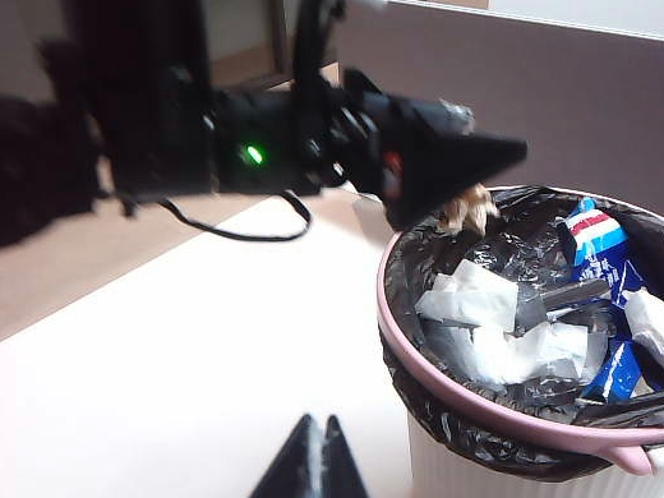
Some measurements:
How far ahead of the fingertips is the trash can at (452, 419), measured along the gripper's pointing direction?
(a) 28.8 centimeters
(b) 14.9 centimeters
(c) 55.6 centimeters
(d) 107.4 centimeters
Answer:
b
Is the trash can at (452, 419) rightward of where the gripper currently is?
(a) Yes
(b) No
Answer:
a
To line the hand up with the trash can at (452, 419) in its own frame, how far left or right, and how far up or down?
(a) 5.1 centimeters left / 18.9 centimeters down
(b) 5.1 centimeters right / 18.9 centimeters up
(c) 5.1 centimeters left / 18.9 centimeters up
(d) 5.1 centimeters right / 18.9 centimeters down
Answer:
d
